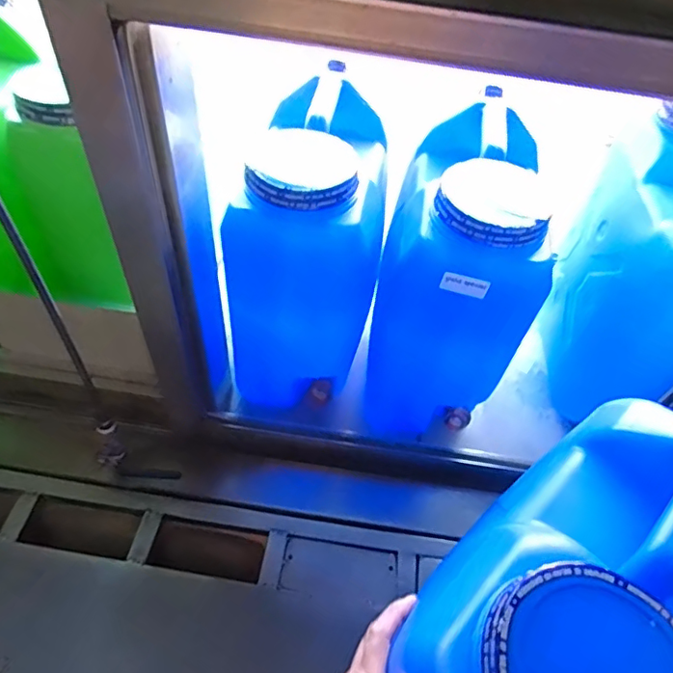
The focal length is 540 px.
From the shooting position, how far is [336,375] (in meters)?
0.85

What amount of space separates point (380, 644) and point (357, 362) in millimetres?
529

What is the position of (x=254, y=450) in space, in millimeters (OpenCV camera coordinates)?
(-129, 178, 843)

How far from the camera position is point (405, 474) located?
0.82 meters

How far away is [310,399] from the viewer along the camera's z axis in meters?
0.84

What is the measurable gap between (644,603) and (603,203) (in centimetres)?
65.5

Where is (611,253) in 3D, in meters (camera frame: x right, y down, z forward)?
(0.389, -0.118, 0.763)

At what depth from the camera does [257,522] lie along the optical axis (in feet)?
2.48

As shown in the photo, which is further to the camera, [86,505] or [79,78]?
[86,505]

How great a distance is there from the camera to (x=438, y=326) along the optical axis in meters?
0.66

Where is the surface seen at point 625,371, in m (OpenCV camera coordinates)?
(0.417, 0.051, 0.781)

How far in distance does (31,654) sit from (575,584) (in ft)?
2.08

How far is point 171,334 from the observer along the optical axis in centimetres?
65.7

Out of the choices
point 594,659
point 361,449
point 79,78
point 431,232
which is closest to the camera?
point 594,659

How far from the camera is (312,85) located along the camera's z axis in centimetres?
70.5

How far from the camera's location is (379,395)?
0.83m

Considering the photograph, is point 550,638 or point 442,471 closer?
point 550,638

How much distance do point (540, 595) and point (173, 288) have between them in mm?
445

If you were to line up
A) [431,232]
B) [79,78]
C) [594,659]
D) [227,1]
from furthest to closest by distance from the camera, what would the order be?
1. [431,232]
2. [79,78]
3. [227,1]
4. [594,659]

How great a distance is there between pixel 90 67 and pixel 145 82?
41 millimetres

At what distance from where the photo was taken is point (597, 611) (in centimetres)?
31.0

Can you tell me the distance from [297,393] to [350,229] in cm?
31.2

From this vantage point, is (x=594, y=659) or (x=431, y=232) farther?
(x=431, y=232)
